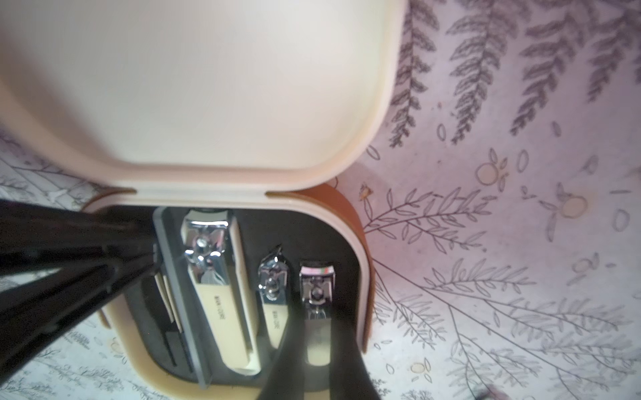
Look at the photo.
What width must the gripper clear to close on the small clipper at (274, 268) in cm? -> A grasp on the small clipper at (274, 268) requires a jaw opening of about 1.1 cm.
